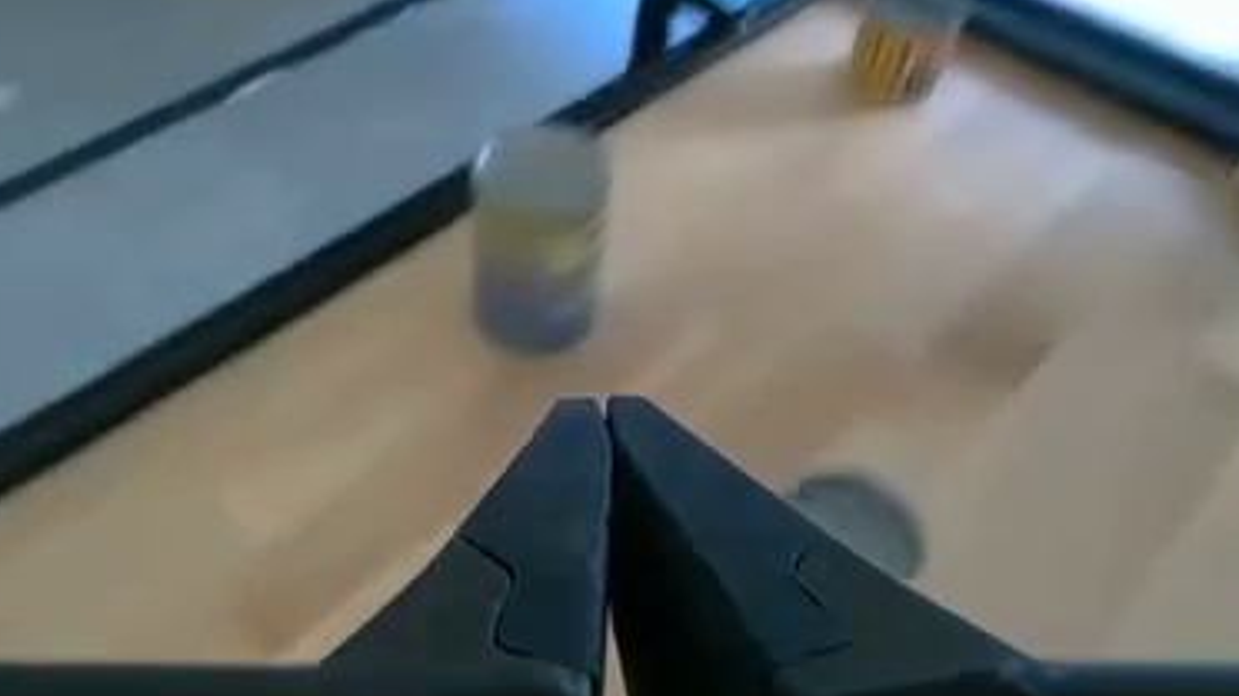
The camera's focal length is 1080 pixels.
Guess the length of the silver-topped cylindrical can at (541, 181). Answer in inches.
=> 4.5 in
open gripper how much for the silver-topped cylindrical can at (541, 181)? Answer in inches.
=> 2.4 in
